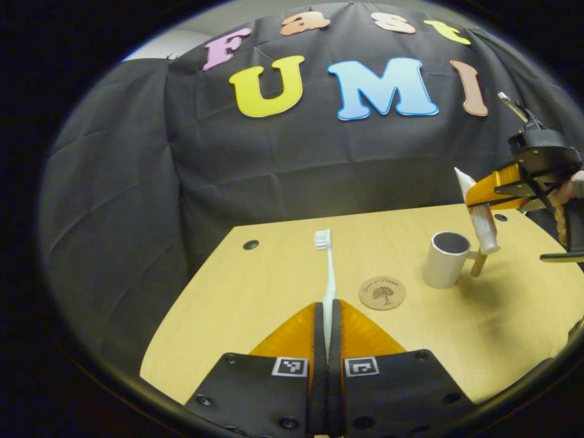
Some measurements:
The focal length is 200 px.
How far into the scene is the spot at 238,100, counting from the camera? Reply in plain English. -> The camera sees the spot at 238,100 at a depth of 71.0 cm.
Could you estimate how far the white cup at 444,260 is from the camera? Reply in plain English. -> Judging by eye, the white cup at 444,260 is 27.7 cm from the camera.
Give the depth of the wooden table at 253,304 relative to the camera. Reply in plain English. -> Seen from the camera, the wooden table at 253,304 lies at a depth of 41.5 cm.
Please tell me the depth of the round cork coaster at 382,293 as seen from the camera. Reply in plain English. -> The depth of the round cork coaster at 382,293 is 34.9 cm.
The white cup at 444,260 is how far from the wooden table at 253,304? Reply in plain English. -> The distance separating the wooden table at 253,304 and the white cup at 444,260 is roughly 42.9 cm.
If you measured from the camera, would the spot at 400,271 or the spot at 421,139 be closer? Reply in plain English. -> Of the spot at 400,271 and the spot at 421,139, the one in front from the camera's view is the spot at 400,271.
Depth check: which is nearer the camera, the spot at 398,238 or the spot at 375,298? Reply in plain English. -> In this photo, of the spot at 398,238 and the spot at 375,298, the one closer to the camera is the spot at 375,298.
